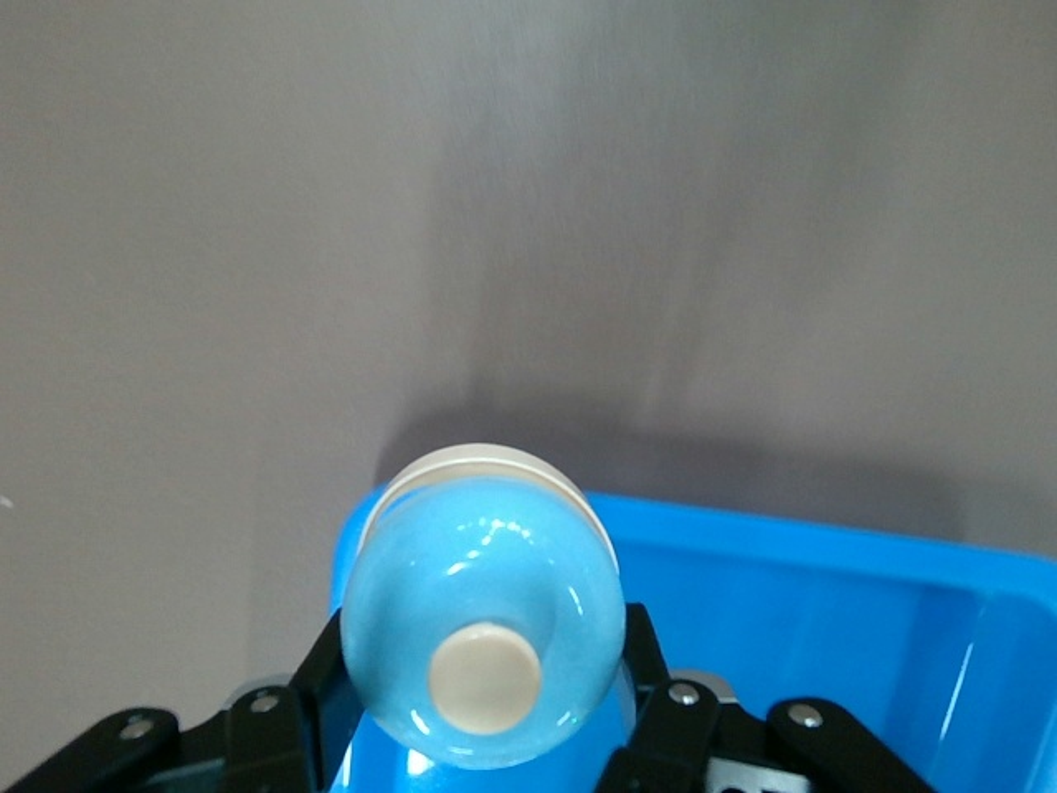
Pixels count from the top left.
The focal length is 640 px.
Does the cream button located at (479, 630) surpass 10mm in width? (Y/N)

Y

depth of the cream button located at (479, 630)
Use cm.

Approximately 11.4cm

